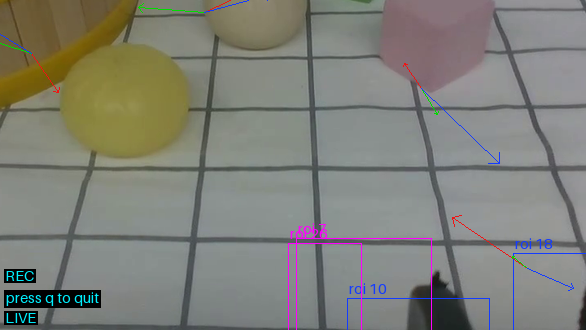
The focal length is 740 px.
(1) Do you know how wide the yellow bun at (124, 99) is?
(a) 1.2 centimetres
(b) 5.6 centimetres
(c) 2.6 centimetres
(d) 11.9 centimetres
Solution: b
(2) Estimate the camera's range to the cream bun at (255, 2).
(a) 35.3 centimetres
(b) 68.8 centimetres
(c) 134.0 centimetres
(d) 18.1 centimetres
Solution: a
